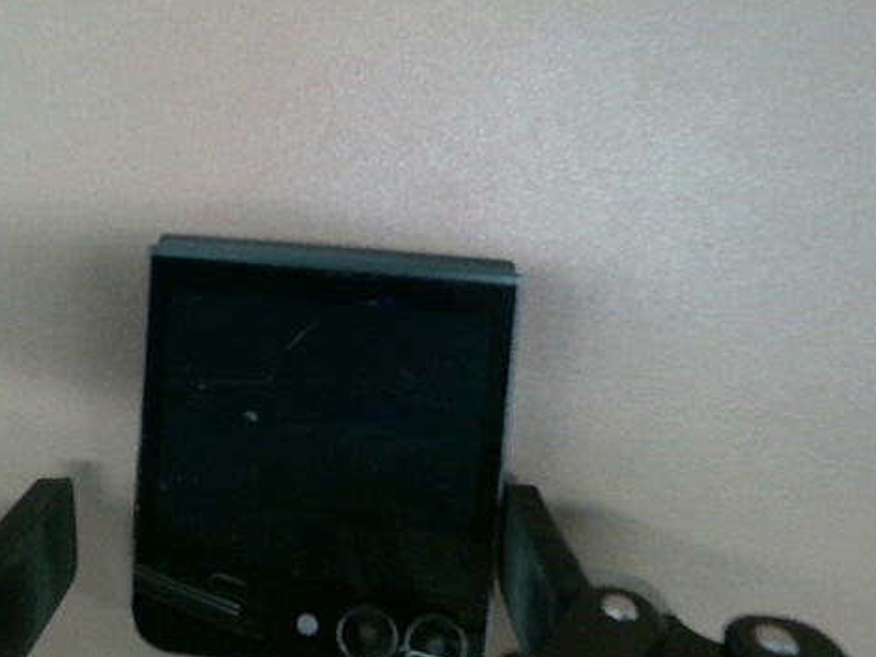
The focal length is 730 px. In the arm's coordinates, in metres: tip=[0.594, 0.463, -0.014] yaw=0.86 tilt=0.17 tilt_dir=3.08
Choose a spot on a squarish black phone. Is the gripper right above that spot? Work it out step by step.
Squarish black phone: at (324, 443)
Spot straight below the gripper: (293, 499)
Gap right in the picture ≈ 0.011 m
Gap up in the picture ≈ 0.020 m
Picture right, in the arm's axes = (cos(yaw), sin(yaw)) = (cos(0.86), sin(0.86)) = (0.652, 0.758)
Picture up, in the arm's axes = (-sin(yaw), cos(yaw)) = (-0.758, 0.652)
Move = gap right × picture right + gap up × picture up = 0.011 × (0.652, 0.758) + 0.020 × (-0.758, 0.652) = (-0.008, 0.021) m
Goal = tip + move = (0.594, 0.463) + (-0.008, 0.021) = (0.586, 0.484) m
Distance to move = √((-0.008)² + 0.021²) = 0.022 m
Lined up (within 0.02 m)? 0.022 ≥ 0.02, so no
